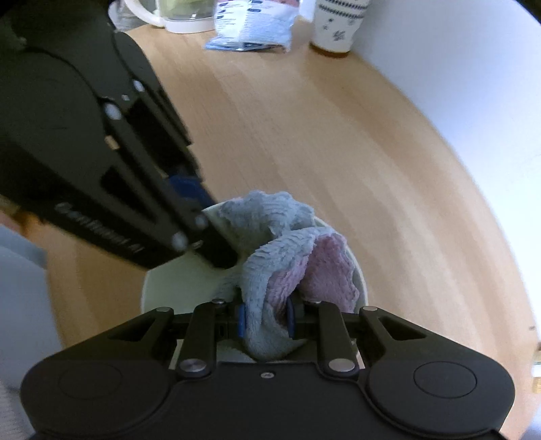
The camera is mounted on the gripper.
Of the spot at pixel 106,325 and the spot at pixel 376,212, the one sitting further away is the spot at pixel 376,212.
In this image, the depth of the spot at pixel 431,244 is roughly 0.229 m.
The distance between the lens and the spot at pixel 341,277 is 0.129 m.
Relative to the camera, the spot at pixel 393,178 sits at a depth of 0.254 m.
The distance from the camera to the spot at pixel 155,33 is 0.353 m.
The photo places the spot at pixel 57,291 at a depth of 0.200 m.
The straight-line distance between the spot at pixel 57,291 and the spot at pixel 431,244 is 0.405 m.
